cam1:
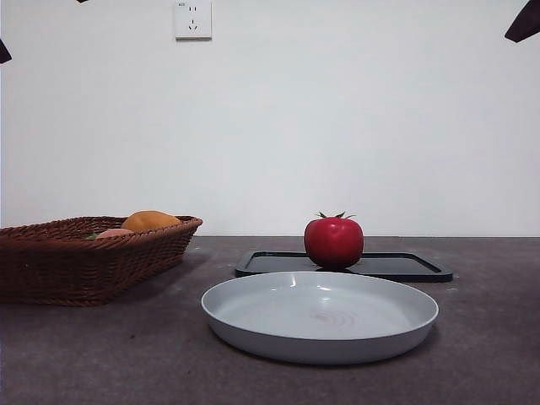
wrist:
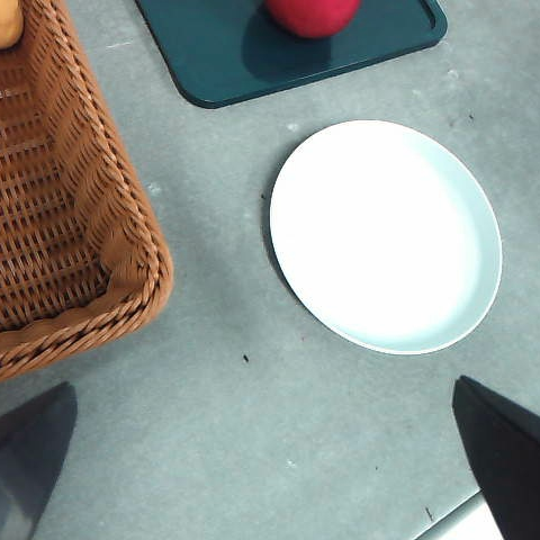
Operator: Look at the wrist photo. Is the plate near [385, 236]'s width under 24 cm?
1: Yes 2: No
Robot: 1
